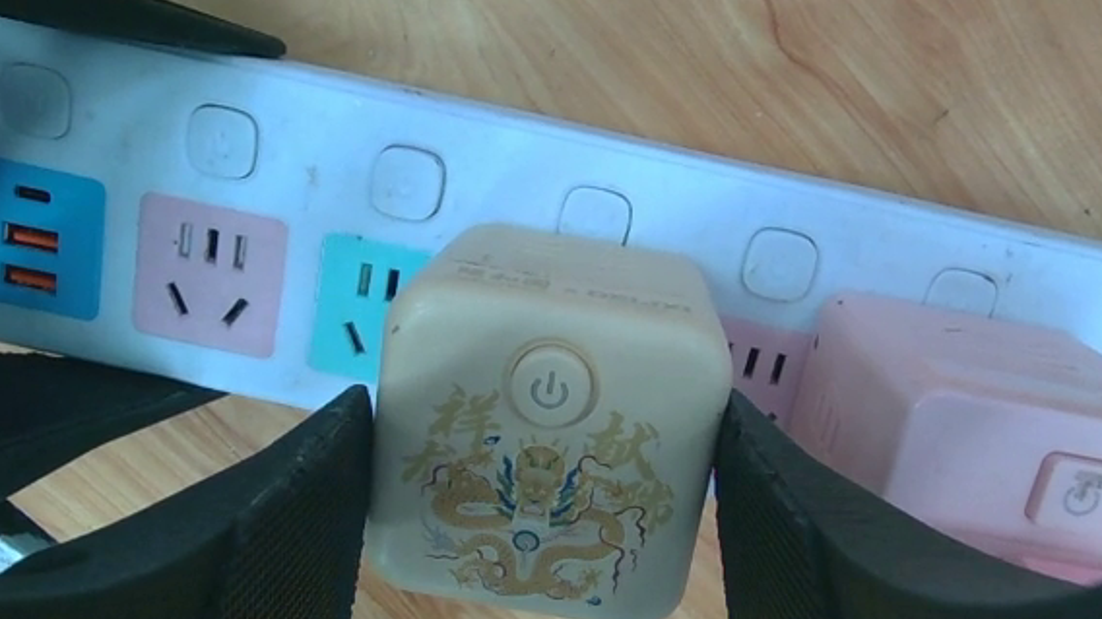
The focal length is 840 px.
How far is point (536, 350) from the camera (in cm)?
12.7
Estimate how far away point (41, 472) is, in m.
0.168
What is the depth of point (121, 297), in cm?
18.9
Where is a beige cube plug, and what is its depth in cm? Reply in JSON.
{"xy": [553, 352], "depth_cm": 12.7}
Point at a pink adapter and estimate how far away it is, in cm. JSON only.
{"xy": [1040, 455], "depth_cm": 12.9}
